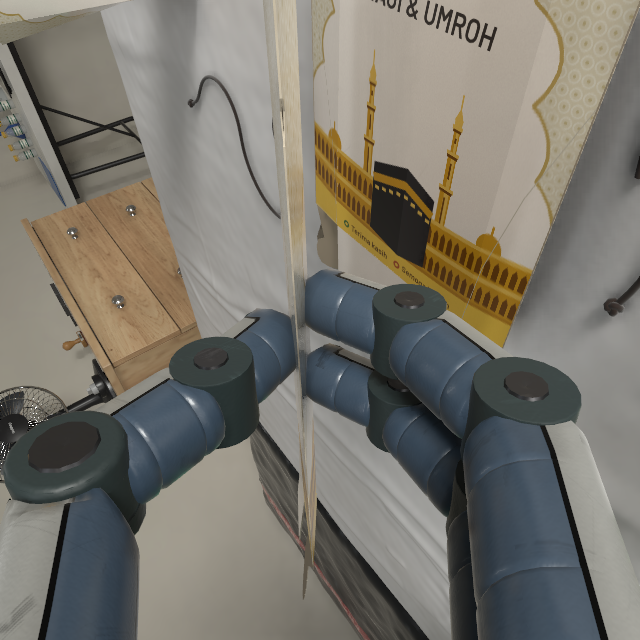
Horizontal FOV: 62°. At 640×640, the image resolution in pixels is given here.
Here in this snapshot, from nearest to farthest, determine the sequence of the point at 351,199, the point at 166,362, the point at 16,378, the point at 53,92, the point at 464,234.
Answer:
the point at 464,234 < the point at 351,199 < the point at 166,362 < the point at 16,378 < the point at 53,92

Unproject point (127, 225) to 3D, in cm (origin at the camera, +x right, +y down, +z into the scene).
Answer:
(-63.5, -31.2, 174.5)

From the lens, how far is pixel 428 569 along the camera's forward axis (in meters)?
0.62

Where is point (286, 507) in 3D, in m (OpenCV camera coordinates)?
(-0.080, 0.448, 1.265)

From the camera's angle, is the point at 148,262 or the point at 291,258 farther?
the point at 148,262

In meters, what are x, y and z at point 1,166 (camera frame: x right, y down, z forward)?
(-1.667, -0.804, 2.770)

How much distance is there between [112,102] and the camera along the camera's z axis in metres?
2.91

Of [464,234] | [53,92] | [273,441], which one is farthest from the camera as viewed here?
[53,92]

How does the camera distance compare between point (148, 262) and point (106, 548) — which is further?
point (148, 262)

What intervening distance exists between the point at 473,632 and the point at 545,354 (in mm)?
257

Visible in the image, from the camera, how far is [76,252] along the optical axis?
165.6 cm

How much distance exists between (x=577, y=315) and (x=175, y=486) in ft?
4.99

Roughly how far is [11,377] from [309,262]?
1.80 metres

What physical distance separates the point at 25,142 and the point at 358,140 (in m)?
2.66

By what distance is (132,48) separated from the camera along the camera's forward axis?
64.1 cm

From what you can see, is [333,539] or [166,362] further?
[166,362]

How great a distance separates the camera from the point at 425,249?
25.0 cm

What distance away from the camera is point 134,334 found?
4.596 feet

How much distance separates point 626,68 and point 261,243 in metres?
0.43

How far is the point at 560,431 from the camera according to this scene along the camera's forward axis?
6.8 centimetres

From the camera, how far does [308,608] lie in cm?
134.2

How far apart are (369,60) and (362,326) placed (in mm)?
167

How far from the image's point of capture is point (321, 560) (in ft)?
3.88
